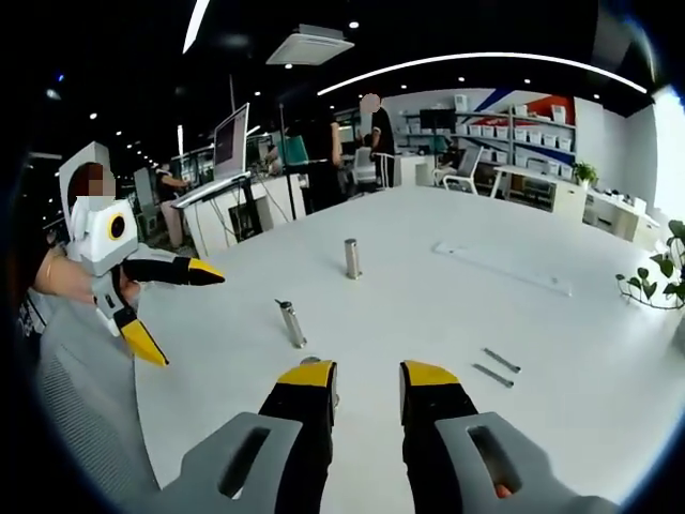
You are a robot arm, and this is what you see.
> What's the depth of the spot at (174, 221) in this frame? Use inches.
Around 102.2 inches.
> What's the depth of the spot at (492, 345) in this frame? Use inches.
Around 8.7 inches.
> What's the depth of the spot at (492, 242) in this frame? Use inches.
Around 17.8 inches.
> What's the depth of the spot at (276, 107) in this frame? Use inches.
Around 63.5 inches.
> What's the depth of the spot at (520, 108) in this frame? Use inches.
Around 121.6 inches.
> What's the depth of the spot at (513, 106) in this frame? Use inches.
Around 127.2 inches.
